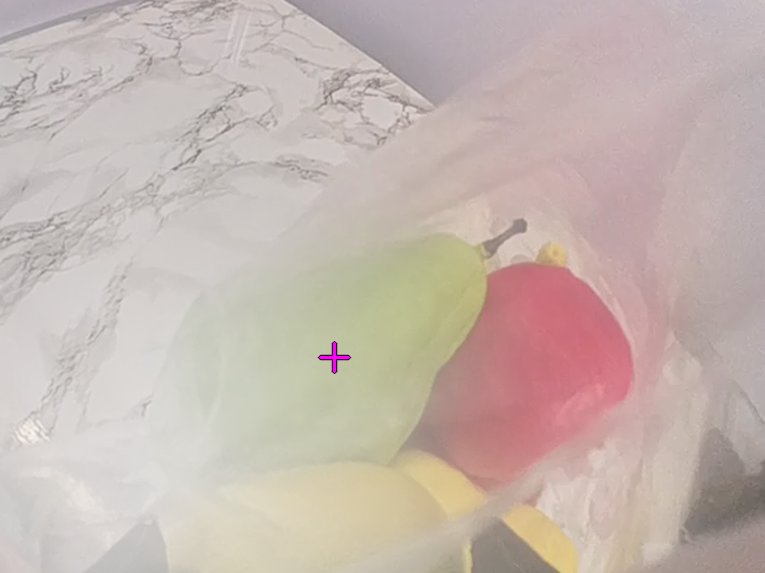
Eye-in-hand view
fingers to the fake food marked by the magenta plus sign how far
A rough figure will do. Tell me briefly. 2 inches.
